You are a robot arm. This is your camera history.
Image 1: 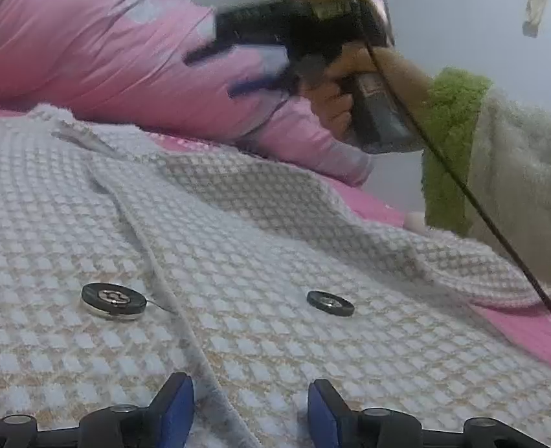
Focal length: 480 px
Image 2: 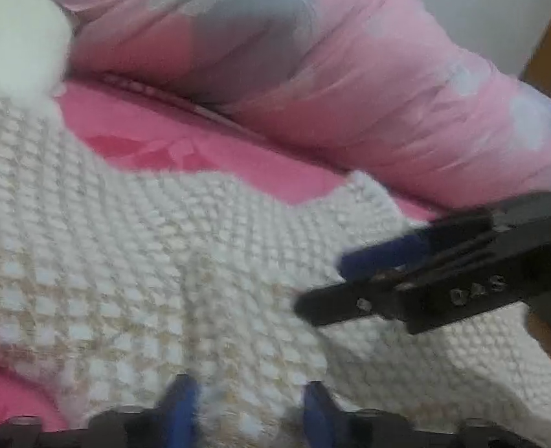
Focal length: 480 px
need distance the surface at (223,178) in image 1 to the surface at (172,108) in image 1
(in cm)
The distance is about 34.8cm.
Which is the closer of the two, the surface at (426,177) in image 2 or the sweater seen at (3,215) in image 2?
The sweater seen at (3,215) in image 2, it seems.
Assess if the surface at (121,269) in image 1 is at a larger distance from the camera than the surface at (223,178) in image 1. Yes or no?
no
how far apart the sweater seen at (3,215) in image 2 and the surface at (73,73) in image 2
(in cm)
I'd say 33.6cm.
